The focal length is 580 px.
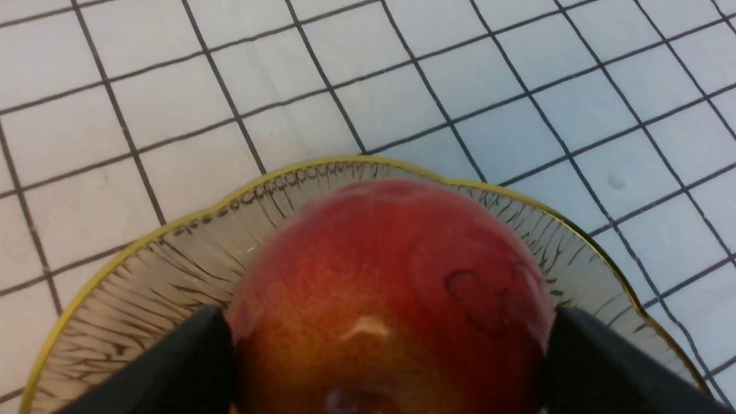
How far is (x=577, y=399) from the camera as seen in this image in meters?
0.101

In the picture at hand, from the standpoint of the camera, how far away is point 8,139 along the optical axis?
24.5 centimetres

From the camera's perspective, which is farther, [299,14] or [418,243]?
[299,14]

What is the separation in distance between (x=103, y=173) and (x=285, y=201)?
8.6 cm

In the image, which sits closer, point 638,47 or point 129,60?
point 129,60

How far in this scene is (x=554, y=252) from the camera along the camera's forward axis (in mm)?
235

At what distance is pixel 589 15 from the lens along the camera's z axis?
0.338m

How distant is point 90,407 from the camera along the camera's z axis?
79mm

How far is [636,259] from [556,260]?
68 millimetres

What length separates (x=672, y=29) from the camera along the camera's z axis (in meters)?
0.346

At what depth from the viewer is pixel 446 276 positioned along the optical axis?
0.102 metres

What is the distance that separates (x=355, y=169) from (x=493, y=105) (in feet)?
0.354

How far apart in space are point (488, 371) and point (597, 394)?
0.018 metres

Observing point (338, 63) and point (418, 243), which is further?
point (338, 63)

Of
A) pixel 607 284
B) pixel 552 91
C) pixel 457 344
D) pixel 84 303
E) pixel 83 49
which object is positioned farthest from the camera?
pixel 552 91

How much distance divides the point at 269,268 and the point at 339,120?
177mm

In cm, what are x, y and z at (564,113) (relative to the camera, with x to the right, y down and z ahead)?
(10.4, -4.9, 30.6)

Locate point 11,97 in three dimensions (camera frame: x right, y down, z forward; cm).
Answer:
(-15.2, -4.7, 25.2)

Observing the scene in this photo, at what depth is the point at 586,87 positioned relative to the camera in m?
0.316

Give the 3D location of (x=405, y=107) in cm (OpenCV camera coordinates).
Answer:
(1.9, -5.0, 28.9)

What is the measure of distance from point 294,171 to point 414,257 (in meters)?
0.125

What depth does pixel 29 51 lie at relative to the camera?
10.27 inches

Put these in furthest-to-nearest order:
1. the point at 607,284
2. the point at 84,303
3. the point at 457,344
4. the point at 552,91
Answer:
the point at 552,91 > the point at 607,284 > the point at 84,303 > the point at 457,344
